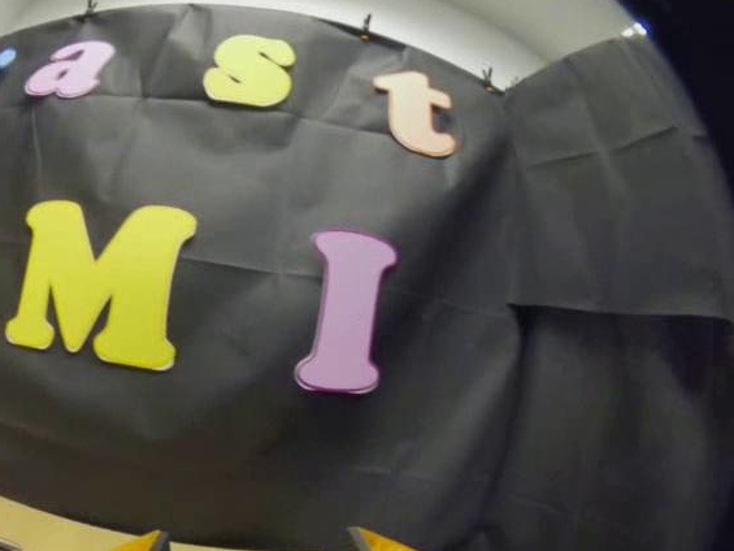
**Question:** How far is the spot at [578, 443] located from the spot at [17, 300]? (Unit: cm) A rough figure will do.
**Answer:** 123

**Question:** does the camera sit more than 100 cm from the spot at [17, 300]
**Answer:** No.

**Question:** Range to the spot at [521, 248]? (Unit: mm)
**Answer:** 1051

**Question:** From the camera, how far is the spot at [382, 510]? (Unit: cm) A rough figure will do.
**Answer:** 78

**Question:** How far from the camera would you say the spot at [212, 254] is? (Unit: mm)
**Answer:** 748

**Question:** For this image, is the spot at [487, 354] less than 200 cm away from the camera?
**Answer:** Yes.

